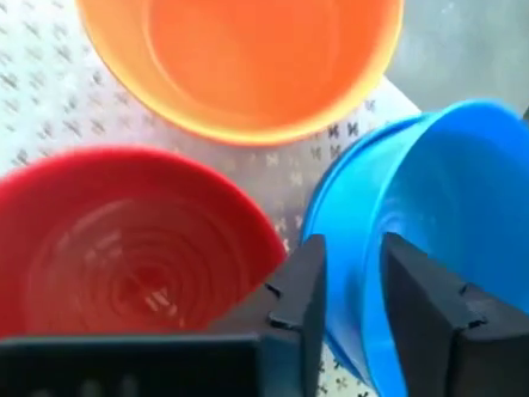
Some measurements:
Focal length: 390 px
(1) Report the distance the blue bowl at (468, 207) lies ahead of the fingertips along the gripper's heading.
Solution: About 5.8 cm, forward only.
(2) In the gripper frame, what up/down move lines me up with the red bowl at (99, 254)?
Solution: Move 3.4 cm down.
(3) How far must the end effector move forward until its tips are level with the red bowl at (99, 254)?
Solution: 5.2 cm forward.
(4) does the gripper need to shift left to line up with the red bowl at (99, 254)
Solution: yes
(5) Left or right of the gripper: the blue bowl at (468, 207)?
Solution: right
